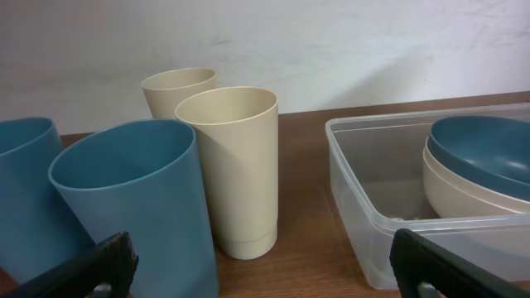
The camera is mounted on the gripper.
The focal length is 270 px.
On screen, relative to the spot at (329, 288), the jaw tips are higher.
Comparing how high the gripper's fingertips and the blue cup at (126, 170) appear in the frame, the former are lower.
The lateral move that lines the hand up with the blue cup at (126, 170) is 0.12 m left.
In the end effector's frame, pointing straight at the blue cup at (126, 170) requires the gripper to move down.
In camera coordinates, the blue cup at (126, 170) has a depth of 0.22 m.
